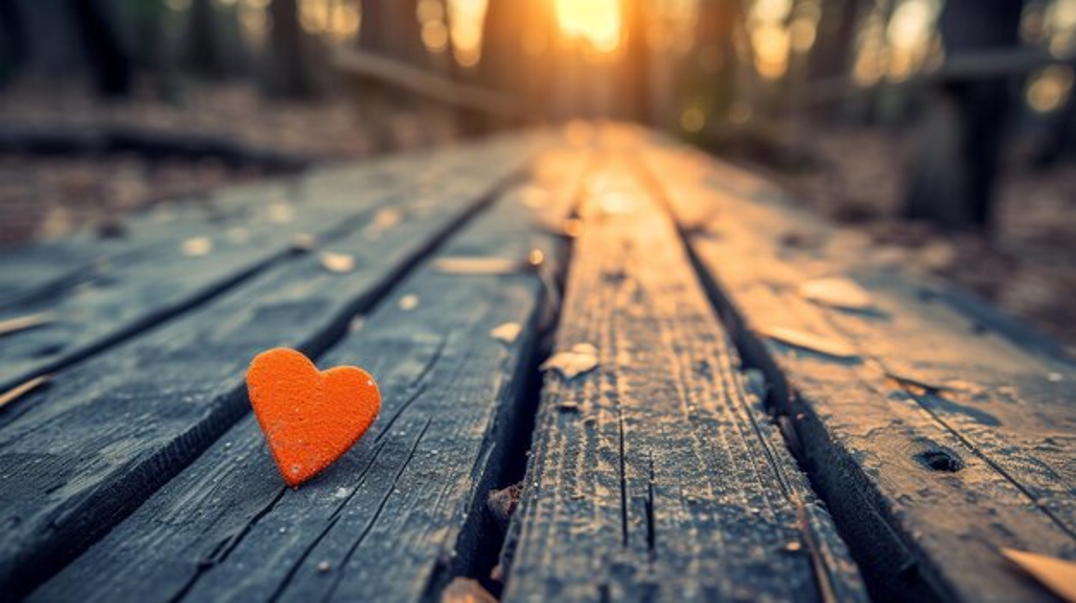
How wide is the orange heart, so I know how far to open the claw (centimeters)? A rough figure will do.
4 centimetres
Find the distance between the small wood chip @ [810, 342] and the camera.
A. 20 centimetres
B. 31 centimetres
B
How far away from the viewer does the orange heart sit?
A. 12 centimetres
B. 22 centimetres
B
